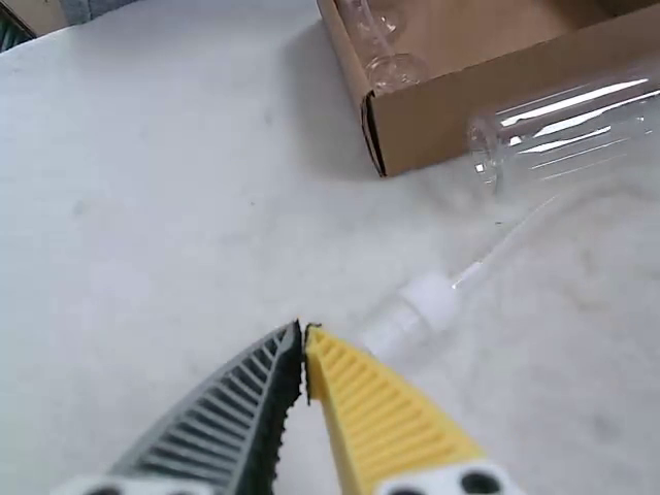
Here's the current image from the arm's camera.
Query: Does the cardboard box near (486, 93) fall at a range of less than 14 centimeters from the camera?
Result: no
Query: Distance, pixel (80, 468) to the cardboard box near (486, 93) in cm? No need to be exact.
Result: 28 centimeters
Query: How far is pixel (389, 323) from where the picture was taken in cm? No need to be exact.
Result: 22 centimeters
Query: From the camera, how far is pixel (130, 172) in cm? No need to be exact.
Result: 34 centimeters
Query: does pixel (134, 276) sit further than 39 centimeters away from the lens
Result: no
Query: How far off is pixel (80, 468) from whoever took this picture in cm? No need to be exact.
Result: 23 centimeters
